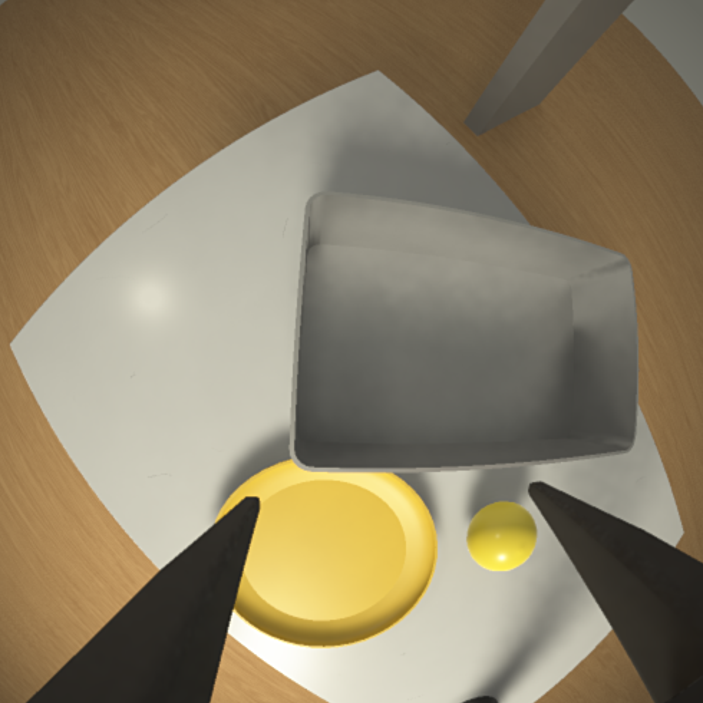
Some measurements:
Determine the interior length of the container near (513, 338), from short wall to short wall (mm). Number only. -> 285
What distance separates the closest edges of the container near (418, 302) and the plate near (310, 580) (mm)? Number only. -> 4
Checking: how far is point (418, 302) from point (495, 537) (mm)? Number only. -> 216
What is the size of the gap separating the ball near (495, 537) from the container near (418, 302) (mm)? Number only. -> 49
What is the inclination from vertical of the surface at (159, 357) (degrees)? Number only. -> 90
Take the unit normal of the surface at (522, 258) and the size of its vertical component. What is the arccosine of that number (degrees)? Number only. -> 90
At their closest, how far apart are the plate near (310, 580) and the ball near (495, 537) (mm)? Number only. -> 27
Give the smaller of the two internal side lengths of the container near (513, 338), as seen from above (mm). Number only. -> 172
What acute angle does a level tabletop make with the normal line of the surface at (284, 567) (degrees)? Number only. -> 90
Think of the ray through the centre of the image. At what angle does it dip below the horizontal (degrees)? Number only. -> 81
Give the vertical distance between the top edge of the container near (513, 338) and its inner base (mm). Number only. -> 90
